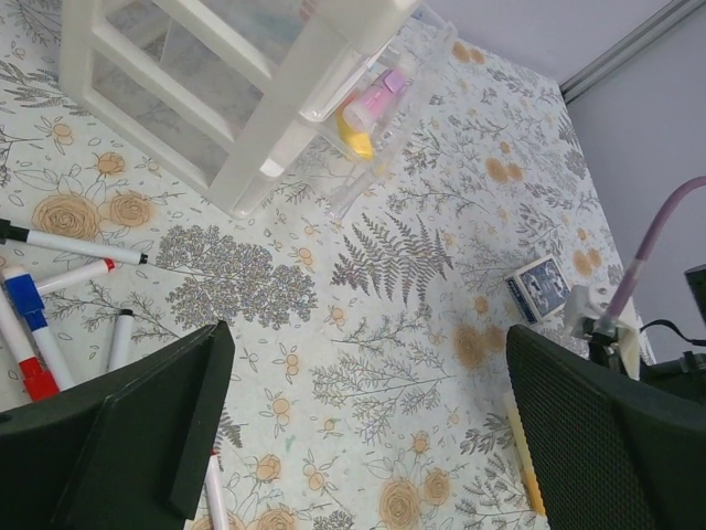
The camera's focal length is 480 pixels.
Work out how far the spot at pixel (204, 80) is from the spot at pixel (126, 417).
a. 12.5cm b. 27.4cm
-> b
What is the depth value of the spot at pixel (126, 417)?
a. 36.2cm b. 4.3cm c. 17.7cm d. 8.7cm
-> d
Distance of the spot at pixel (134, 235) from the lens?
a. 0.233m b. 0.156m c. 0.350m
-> c
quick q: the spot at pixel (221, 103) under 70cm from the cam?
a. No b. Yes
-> b
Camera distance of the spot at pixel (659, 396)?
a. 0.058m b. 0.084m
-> b
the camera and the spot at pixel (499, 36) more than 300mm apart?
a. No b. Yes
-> b
